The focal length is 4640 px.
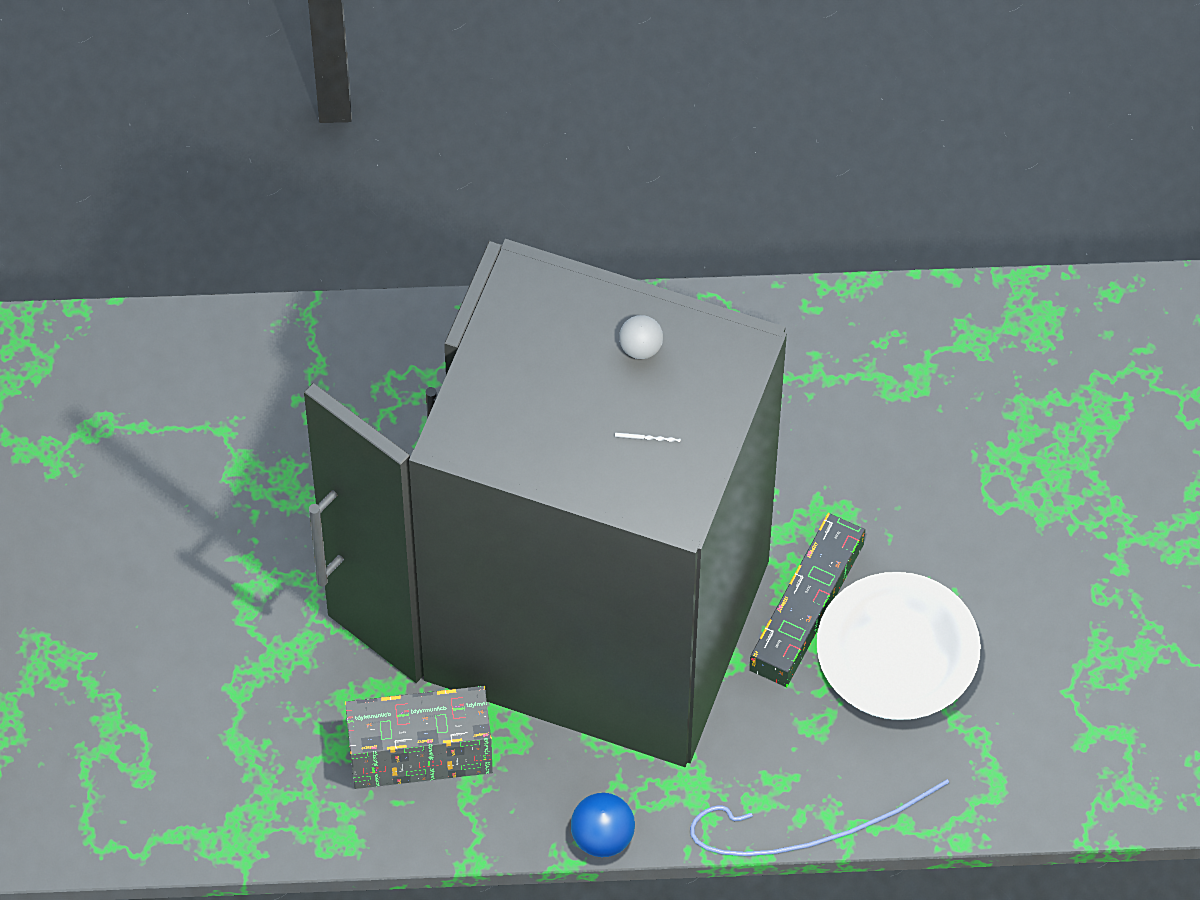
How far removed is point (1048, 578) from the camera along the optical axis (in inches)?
195.95

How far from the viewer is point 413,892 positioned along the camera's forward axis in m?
5.815

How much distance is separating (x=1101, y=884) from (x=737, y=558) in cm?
128.2

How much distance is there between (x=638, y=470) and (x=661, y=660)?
271 millimetres

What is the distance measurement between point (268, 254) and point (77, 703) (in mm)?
1455

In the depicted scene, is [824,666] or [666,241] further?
[666,241]

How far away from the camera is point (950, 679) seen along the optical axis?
490.5cm

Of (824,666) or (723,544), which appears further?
(824,666)

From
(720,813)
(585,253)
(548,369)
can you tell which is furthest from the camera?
(585,253)

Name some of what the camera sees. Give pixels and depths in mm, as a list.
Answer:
- box (419, 737): 4789 mm

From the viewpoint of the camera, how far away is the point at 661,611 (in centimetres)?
457.0

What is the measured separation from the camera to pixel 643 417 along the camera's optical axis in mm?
4504

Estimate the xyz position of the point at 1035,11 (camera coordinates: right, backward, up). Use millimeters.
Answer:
(605, -6444, 609)

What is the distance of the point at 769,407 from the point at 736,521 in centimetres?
12.1

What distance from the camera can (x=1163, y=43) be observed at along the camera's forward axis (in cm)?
642.0

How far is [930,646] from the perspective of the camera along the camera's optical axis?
4933 millimetres

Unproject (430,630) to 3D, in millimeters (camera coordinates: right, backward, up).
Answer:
(-175, -4801, -187)

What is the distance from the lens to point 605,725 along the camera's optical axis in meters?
4.850
